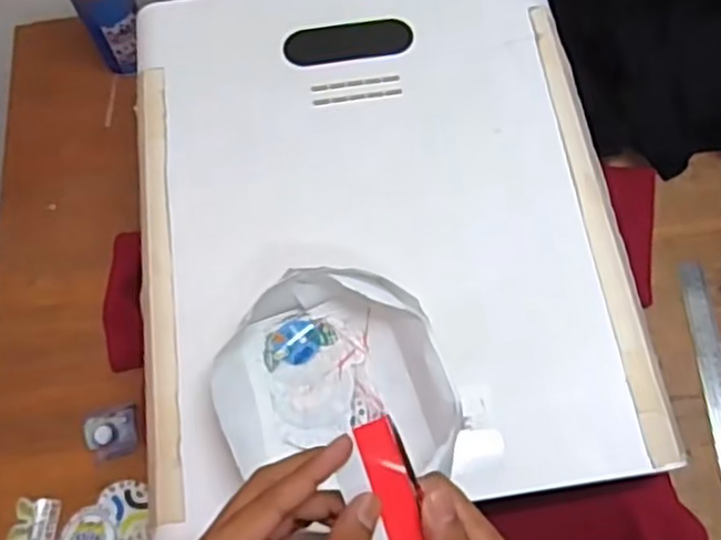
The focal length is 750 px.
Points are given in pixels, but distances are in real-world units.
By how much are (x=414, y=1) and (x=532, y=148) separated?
0.19 meters

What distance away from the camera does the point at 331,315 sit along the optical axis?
601 mm

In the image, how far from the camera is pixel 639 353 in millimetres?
590

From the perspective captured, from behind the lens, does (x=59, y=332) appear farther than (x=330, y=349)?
Yes

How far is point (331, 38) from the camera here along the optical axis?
0.70 meters

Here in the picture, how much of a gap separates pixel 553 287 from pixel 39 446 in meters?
0.50

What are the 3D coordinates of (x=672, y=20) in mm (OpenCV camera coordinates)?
(327, -262, 764)

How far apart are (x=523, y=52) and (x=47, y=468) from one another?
0.59 m

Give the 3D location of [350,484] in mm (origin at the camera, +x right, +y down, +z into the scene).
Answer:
(-5, 110, 392)

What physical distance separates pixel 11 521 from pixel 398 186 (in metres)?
0.47

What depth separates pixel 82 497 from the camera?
0.71 meters

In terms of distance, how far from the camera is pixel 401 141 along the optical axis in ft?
2.17

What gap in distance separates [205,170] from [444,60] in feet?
0.79

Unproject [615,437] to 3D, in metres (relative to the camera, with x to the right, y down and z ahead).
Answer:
(0.191, 0.125, 0.565)

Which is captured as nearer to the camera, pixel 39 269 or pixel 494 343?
pixel 494 343

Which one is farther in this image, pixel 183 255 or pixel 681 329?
pixel 681 329

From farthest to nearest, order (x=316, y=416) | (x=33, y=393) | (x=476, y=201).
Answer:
1. (x=33, y=393)
2. (x=476, y=201)
3. (x=316, y=416)

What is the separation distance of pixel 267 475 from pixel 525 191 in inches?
13.98

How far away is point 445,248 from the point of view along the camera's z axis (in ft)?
2.03

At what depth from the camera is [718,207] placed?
79.0 cm

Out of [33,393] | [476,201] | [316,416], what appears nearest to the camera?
[316,416]

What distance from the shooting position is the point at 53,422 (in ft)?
2.40

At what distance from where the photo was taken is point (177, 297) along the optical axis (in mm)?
616
